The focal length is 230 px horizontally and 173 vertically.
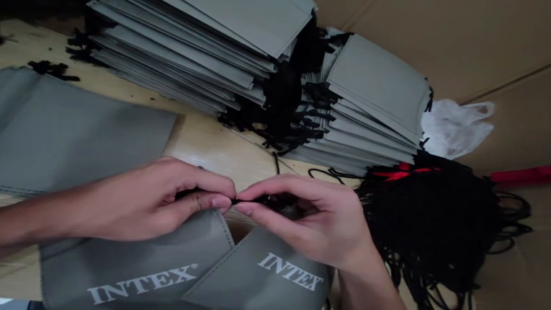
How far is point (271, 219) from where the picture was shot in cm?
18.2

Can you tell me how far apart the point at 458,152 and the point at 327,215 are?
49.1cm

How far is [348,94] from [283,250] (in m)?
0.280

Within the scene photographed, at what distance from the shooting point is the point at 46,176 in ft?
0.627

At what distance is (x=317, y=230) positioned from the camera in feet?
0.582

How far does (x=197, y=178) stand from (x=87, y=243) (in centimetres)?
13.9

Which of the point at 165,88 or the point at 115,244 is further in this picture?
the point at 165,88

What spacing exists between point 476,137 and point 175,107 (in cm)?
57.3

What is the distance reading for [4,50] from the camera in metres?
0.246

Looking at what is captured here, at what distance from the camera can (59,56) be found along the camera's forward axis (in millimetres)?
274

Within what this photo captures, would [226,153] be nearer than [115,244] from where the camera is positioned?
No

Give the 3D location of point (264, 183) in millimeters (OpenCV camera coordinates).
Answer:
(-9, 32, 184)

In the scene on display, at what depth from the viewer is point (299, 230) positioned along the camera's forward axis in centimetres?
17.9

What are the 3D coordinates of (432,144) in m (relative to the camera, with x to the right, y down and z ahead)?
(0.325, -0.024, 0.541)

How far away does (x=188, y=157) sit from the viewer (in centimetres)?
28.9

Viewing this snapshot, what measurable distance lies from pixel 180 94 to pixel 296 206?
9.19 inches

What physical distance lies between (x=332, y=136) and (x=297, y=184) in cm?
16.5

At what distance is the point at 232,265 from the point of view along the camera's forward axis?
193mm

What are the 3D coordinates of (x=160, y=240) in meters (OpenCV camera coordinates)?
(-0.102, 0.101, 0.178)

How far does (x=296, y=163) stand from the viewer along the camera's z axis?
37.0 centimetres
